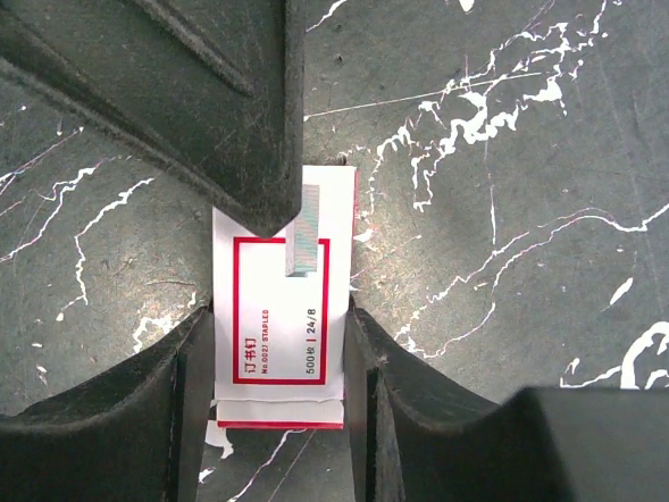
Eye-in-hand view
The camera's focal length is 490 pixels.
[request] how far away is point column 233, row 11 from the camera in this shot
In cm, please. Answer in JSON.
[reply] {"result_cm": 8.4}
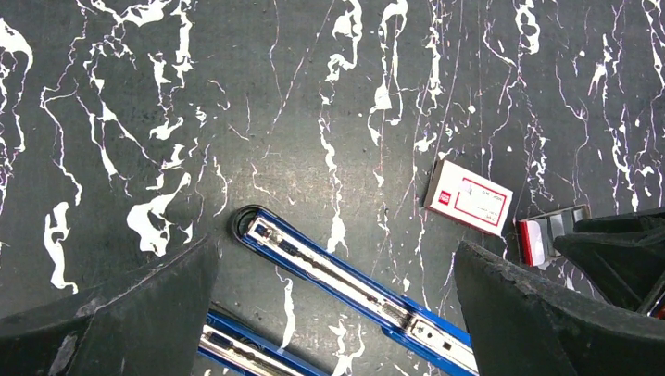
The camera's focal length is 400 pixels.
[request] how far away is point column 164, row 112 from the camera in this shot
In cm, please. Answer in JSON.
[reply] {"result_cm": 26.5}
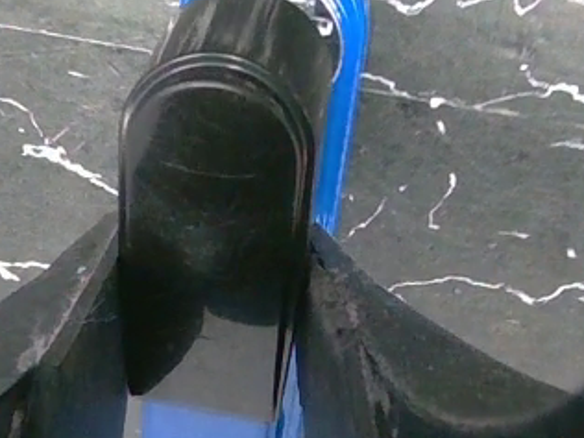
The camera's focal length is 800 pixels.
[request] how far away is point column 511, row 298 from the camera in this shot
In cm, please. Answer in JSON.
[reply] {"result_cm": 18.4}
